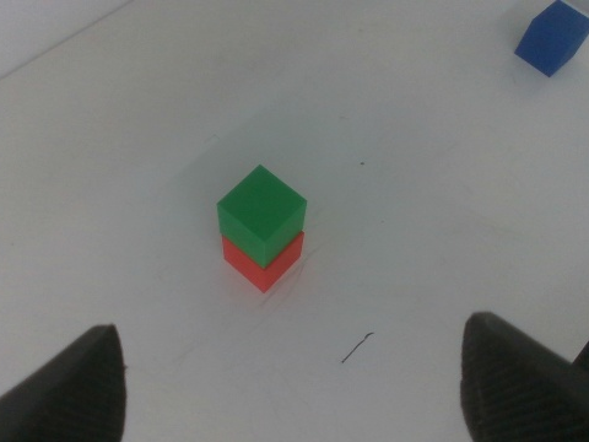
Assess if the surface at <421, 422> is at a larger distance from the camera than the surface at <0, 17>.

Nope

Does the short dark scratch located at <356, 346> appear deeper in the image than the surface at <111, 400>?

Yep

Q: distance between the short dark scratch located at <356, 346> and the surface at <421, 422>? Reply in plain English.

Close to 78 mm.

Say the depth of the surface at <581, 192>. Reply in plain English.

560 mm, roughly.

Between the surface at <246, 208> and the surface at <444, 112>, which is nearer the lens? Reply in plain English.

The surface at <246, 208> is closer to the camera.

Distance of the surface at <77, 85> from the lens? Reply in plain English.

The camera is 628 mm from the surface at <77, 85>.

